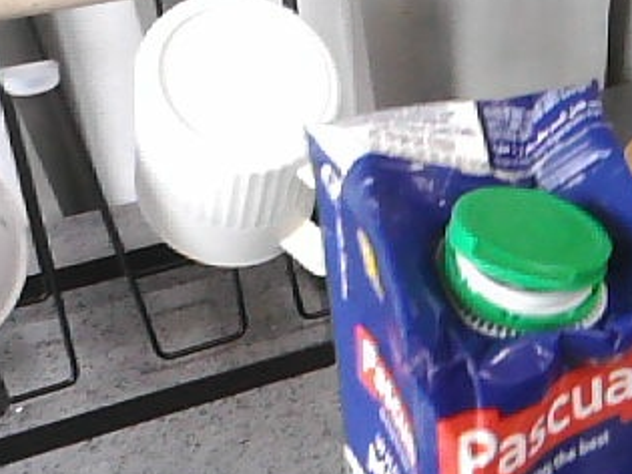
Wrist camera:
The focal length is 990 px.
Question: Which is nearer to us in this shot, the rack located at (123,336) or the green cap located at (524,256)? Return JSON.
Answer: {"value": "green cap"}

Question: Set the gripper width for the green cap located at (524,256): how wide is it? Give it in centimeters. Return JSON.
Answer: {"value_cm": 3.0}

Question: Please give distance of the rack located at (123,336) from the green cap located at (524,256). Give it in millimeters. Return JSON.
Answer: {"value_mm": 358}

